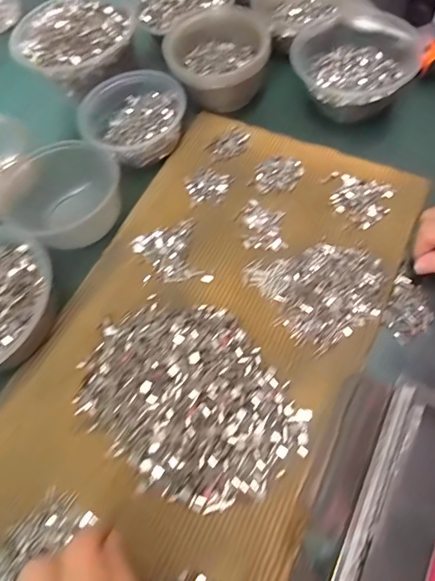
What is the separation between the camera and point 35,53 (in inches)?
17.40

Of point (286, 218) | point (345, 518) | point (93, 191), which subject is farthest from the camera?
point (93, 191)

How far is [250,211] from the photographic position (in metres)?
0.397

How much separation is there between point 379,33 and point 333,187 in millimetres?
239

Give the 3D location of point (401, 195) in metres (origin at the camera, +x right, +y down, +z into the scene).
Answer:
(0.178, -0.092, 0.369)

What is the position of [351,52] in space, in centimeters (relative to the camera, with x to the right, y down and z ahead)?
(16.0, -28.4, 43.4)

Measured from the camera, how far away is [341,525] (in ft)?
0.975

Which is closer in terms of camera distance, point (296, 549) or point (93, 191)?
point (296, 549)

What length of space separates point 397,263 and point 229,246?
6.10 inches

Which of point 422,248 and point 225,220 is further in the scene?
point 225,220

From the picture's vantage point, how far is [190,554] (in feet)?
1.007

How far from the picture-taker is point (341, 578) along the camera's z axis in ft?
0.892

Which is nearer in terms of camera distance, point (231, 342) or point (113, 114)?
point (231, 342)

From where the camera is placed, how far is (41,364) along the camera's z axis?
15.03 inches

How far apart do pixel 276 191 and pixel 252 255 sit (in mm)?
75

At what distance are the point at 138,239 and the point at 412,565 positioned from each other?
0.330 meters

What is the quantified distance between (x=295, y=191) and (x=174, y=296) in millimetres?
159

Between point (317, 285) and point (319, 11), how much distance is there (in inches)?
14.79

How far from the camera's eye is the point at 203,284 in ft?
1.239

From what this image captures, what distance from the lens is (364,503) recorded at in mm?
286

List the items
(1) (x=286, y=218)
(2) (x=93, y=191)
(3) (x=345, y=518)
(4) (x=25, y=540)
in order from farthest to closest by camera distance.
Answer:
(2) (x=93, y=191) > (1) (x=286, y=218) > (4) (x=25, y=540) > (3) (x=345, y=518)

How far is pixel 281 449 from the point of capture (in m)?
0.320

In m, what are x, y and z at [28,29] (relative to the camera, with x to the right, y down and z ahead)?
(-0.222, -0.306, 0.447)
